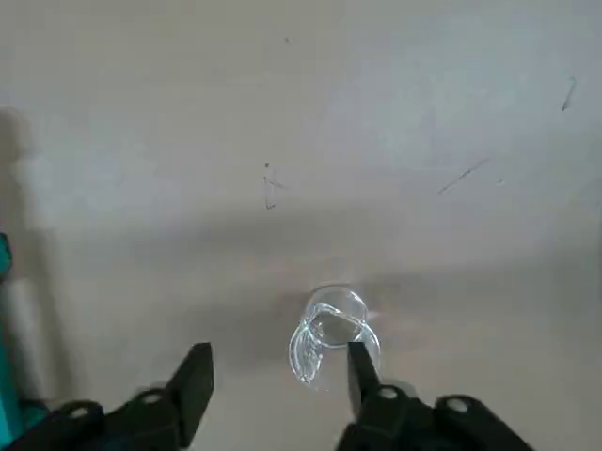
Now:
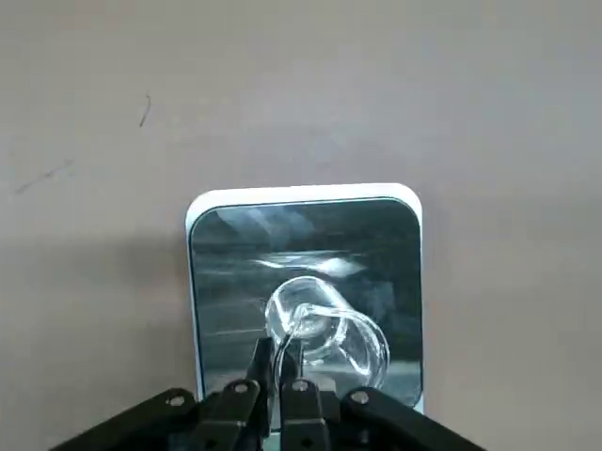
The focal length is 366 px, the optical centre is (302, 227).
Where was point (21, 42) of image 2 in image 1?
[448, 43]
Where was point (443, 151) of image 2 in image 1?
out of view
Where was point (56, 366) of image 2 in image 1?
[480, 356]
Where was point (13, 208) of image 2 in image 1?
[440, 207]
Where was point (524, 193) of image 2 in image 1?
out of view
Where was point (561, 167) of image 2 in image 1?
out of view
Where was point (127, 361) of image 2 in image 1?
[551, 349]
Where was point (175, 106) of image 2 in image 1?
out of view
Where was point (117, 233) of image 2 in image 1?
[543, 222]
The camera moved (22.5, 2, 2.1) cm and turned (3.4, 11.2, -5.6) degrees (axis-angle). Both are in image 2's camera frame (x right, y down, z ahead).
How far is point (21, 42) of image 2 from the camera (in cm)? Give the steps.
Same point in image 1: (448, 43)
Lens distortion: small
Corrected for the turn = (448, 43) rotated by (-3.4, -11.2, 5.6) degrees = (382, 90)
Parallax in x = 382 − 21 = 361 px
Pixels from centre = 382 − 302 = 80 px
Depth = (focal length × move right − pixels from centre × move ahead) ÷ parallax = (366 × 22.5 − 80 × 2.1) ÷ 361 = (8235 − 168) ÷ 361 = 8067 ÷ 361 = 22.3 cm
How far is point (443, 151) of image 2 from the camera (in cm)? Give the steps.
Same point in image 1: out of view, so can't triangulate
Estimated depth ≈ 24.6 cm
